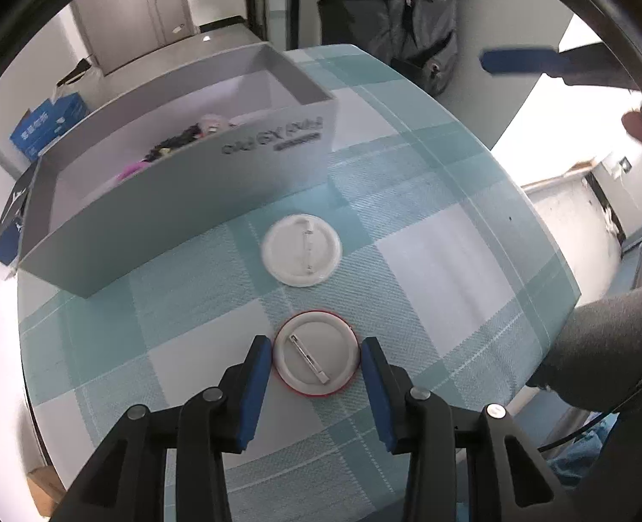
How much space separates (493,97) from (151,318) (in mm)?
490

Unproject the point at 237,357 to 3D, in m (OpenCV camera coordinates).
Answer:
(-0.041, 0.047, 0.119)

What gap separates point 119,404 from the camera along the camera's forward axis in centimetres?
9.9

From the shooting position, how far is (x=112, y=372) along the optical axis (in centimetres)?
10.6

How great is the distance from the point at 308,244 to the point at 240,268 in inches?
1.54

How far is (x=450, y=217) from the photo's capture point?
0.16 metres

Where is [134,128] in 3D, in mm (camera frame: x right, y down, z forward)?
(-132, -99, 135)

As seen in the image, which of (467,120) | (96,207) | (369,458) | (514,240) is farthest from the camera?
(467,120)

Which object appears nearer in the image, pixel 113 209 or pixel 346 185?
pixel 113 209

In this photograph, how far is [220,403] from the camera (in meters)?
0.07

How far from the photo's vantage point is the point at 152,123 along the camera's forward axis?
0.464 ft

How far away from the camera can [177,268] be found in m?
0.13

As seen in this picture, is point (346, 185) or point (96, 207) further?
point (346, 185)

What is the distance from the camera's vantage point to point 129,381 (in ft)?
0.35

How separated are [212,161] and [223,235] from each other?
0.05 meters

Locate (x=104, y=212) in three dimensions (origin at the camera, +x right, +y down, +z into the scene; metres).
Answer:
(-0.095, -0.024, 0.085)

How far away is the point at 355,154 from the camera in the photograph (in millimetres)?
172

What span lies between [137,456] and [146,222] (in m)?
0.10

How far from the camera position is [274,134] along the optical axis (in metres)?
0.11

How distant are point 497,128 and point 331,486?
0.47 metres

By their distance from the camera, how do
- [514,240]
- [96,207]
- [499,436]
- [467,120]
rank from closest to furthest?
[499,436], [96,207], [514,240], [467,120]

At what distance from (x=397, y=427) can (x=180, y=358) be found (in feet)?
0.36

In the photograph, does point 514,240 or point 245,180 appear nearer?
point 245,180
